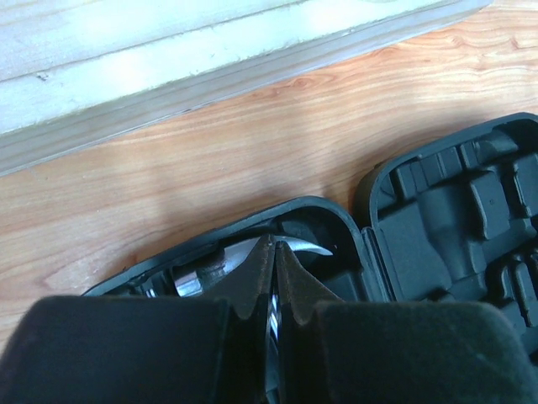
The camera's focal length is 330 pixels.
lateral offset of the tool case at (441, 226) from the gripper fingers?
10.2 centimeters to the right
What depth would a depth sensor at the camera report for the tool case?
19.8 centimeters
